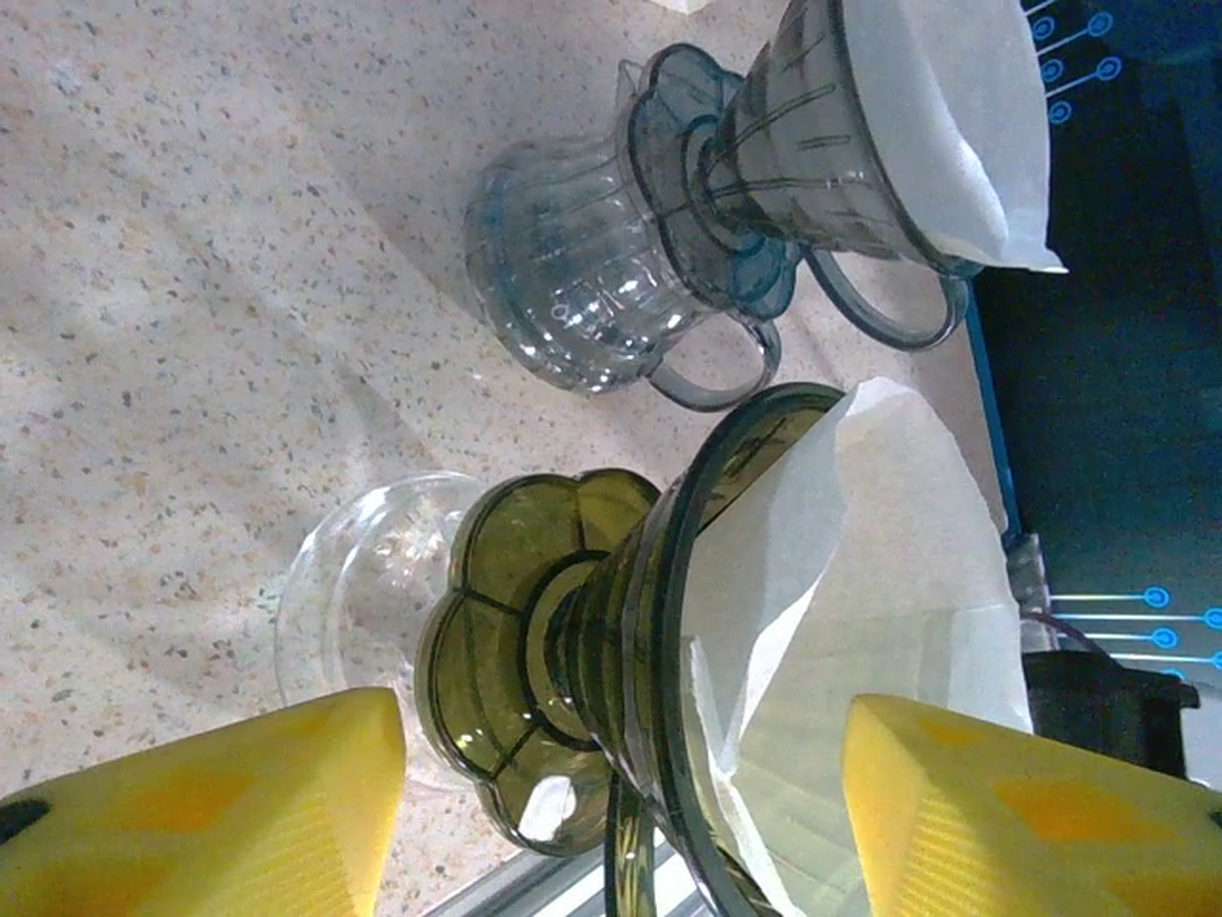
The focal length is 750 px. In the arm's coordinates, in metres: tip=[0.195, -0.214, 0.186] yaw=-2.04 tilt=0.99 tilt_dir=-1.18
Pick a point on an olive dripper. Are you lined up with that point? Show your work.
Olive dripper: at (575, 669)
Spot straight below the gripper: (202, 661)
Offset right in the image ~ 0.038 m
Offset up in the image ~ 0.003 m
Image right, in the arm's axes = (cos(yaw), sin(yaw)) = (cos(-2.04), sin(-2.04)) = (-0.452, -0.892)
Image up, in the arm's axes = (-sin(yaw), cos(yaw)) = (0.892, -0.452)
Move = offset right * image right + offset up * image up = 0.038 * (-0.452, -0.892) + 0.003 * (0.892, -0.452) = (-0.015, -0.035) m
New position = tip + move = (0.195, -0.214) + (-0.015, -0.035) = (0.180, -0.249) m
Distance to move = sqrt((-0.015)**2 + (-0.035)**2) = 0.038 m
Lined up (within 0.02 m)? 0.038 >= 0.02, so no
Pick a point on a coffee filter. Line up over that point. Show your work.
Coffee filter: at (860, 595)
Spot straight below the gripper: (202, 661)
Offset right in the image ~ 0.093 m
Offset up in the image ~ 0.019 m
Image right, in the arm's axes = (cos(yaw), sin(yaw)) = (cos(-2.04), sin(-2.04)) = (-0.452, -0.892)
Image up, in the arm's axes = (-sin(yaw), cos(yaw)) = (0.892, -0.452)
Move = offset right * image right + offset up * image up = 0.093 * (-0.452, -0.892) + 0.019 * (0.892, -0.452) = (-0.025, -0.092) m
New position = tip + move = (0.195, -0.214) + (-0.025, -0.092) = (0.170, -0.306) m
Distance to move = sqrt((-0.025)**2 + (-0.092)**2) = 0.095 m
Lined up already (within 0.02 m)? 0.095 >= 0.02, so no
